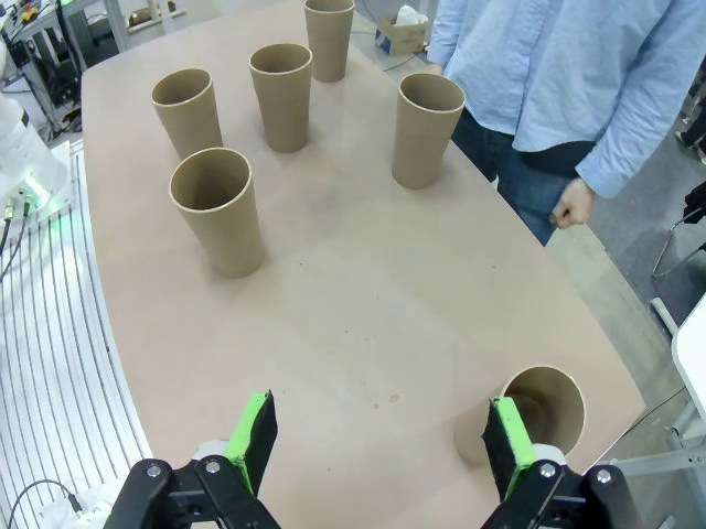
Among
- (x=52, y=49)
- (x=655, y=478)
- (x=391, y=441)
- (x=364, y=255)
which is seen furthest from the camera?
(x=52, y=49)

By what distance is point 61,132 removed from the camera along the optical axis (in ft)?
5.97

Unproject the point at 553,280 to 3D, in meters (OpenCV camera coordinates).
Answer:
(0.292, 0.003, 0.528)

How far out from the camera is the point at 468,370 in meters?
0.47

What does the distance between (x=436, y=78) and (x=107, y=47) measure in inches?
108.55

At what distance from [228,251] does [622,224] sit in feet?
6.77

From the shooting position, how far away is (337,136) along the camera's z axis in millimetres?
633

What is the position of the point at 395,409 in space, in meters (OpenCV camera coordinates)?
(0.048, 0.152, 0.440)

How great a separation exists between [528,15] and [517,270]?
1.305ft

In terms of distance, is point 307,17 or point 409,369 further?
point 307,17

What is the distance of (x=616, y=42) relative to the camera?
40.8 centimetres

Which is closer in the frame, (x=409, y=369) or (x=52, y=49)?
(x=409, y=369)

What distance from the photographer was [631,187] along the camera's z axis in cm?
188.7

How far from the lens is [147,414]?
0.41 metres

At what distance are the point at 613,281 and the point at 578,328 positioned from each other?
4.643 ft

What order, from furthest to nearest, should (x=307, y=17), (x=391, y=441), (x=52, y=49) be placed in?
(x=52, y=49) → (x=307, y=17) → (x=391, y=441)

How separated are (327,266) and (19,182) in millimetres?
727

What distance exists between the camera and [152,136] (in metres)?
0.62

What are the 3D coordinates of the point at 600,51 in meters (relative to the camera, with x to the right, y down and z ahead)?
(0.365, -0.336, 0.435)

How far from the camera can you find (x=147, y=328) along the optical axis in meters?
0.46

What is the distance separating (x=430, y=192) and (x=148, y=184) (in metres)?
0.45

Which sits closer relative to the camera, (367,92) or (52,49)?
(367,92)

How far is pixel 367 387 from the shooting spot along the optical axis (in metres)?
0.45
